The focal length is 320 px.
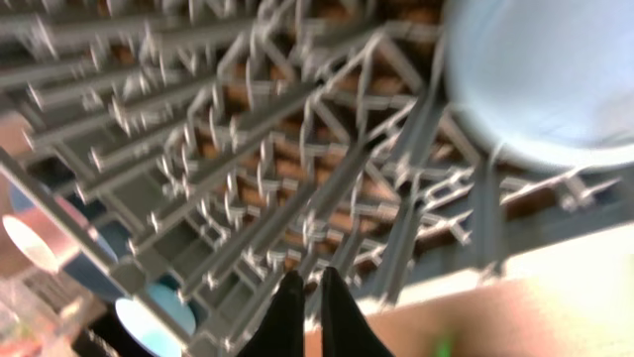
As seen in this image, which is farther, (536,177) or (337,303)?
(536,177)

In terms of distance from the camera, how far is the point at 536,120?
0.480 ft

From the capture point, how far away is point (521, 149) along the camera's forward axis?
0.153 metres

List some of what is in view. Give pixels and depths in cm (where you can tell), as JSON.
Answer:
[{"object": "rack", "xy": [248, 149]}, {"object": "cup", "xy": [540, 79], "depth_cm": 13.8}]

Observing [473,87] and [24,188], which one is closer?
[473,87]

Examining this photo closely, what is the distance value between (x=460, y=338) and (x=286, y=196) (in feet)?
0.633

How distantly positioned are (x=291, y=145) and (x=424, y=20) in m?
0.109

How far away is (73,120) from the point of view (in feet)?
0.954

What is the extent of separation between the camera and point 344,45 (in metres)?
0.126

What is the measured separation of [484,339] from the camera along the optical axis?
264 mm

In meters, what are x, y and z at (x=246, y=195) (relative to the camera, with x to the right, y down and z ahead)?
(-0.061, 0.017, 0.288)

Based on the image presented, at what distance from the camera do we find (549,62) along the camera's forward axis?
134 millimetres

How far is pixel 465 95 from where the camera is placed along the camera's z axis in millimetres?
155

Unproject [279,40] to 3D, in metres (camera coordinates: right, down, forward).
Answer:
(-0.021, -0.083, 0.195)

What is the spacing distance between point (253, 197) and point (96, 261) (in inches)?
5.51

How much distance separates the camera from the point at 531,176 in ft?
0.529

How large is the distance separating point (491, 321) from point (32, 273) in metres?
0.734
